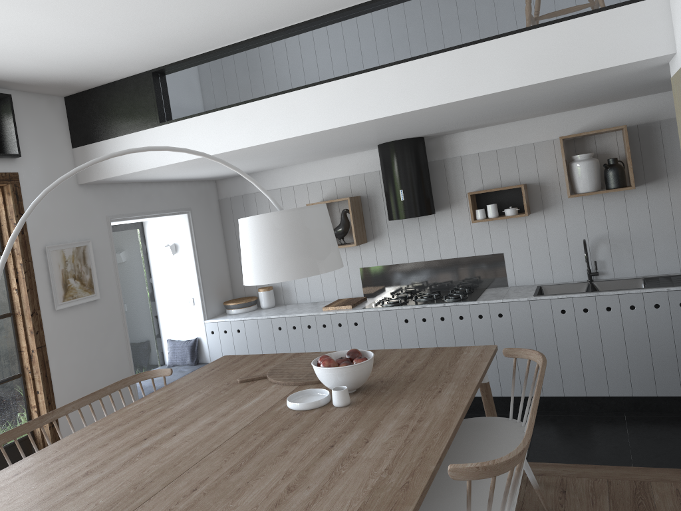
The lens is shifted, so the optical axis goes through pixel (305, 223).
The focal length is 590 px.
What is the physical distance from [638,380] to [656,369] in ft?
0.48

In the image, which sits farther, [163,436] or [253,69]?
[253,69]

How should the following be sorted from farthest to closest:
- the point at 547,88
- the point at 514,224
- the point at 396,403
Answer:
the point at 514,224 > the point at 547,88 > the point at 396,403

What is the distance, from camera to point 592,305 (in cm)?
432

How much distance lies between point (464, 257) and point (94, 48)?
347 cm

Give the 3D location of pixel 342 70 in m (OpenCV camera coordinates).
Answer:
(0.22, -0.96, 3.68)

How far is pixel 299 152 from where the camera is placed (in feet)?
15.6

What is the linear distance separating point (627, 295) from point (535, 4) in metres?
2.27

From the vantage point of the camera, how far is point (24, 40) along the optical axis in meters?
3.27

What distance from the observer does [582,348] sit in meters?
4.38

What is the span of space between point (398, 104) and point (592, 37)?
1.06 meters

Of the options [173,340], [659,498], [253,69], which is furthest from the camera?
[173,340]

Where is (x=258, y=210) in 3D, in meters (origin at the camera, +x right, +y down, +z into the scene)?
(-0.50, -0.14, 6.13)

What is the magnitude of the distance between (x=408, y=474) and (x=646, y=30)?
243 centimetres

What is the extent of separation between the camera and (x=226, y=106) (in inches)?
157

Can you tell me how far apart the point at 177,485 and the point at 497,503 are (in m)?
1.20

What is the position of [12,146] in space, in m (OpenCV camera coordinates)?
(-2.07, -0.55, 4.12)

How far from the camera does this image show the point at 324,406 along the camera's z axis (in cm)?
275

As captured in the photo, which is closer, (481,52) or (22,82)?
(481,52)

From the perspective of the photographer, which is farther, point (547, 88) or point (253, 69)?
point (253, 69)

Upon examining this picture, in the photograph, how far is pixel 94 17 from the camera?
122 inches

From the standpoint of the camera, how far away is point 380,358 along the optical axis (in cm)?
344

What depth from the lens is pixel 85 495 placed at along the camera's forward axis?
2.18 m
